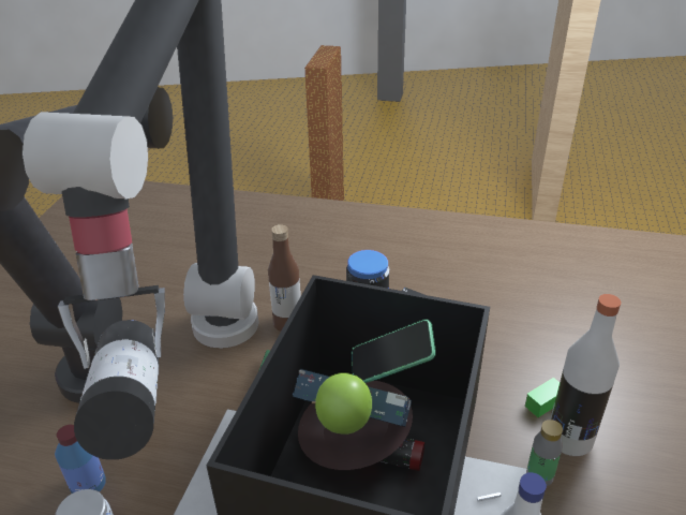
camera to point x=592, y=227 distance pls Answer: 161.6 centimetres
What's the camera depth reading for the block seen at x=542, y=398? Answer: 114.2 centimetres
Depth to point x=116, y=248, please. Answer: 83.3 centimetres
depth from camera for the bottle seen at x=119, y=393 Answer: 75.3 centimetres
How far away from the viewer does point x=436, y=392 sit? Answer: 119.2 centimetres
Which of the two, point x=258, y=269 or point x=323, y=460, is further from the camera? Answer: Point x=258, y=269
